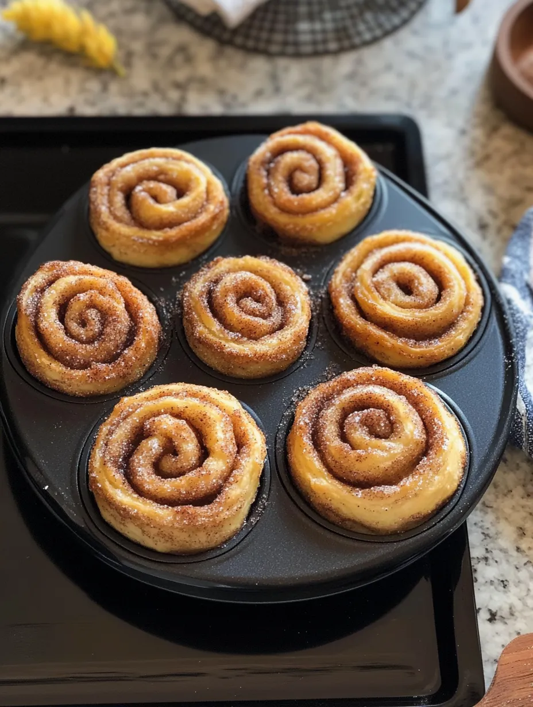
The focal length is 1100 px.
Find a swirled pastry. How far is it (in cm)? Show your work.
Pixel: (177, 468)
Edge pixels: (99, 508), (258, 427)
Span in the image = √((258 − 99)² + (508 − 427)²) = 178 px
True span ≈ 7.8 cm
Depth = focal length × true span / span in the image = 1100 × 7.8 / 178 = 48.2 cm
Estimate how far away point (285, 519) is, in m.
0.482
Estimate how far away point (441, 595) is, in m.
0.501
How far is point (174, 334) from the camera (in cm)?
53.2
